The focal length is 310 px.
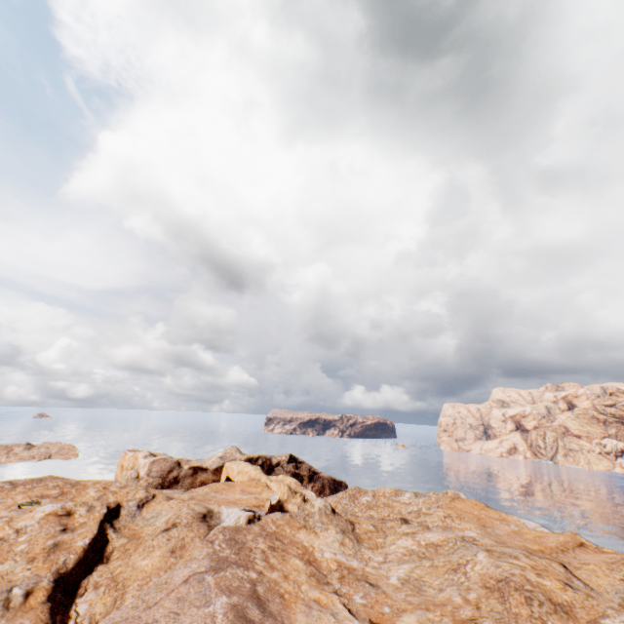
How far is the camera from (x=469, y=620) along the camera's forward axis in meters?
18.3

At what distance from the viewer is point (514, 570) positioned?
20.2 metres

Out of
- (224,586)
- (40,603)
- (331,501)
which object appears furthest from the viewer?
(331,501)

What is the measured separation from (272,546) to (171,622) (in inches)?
381

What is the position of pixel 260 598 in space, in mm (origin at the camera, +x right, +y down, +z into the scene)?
(-2945, 16466, 17953)

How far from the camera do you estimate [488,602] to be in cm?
1908

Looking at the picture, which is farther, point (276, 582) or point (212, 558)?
point (212, 558)

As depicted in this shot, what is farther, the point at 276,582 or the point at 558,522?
the point at 558,522

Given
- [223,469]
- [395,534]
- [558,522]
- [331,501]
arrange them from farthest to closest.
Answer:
[558,522], [223,469], [331,501], [395,534]

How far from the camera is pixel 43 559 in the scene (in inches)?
909

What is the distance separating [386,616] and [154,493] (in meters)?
30.9

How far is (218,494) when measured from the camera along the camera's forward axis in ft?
152

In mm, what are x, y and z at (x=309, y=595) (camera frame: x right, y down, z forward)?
(-153, 17773, 19578)

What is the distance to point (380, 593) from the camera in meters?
21.4

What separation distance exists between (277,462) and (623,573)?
2463 inches

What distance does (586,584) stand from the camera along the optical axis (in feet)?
69.3

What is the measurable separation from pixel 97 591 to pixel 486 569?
89.3ft

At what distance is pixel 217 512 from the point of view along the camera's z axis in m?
31.6

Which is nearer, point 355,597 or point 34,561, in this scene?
point 355,597

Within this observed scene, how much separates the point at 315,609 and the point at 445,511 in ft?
71.7

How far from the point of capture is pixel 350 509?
135 feet

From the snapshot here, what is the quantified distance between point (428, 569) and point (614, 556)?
16.7 meters

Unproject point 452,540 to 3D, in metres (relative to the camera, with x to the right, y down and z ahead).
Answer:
(12.51, 20.30, 27.70)
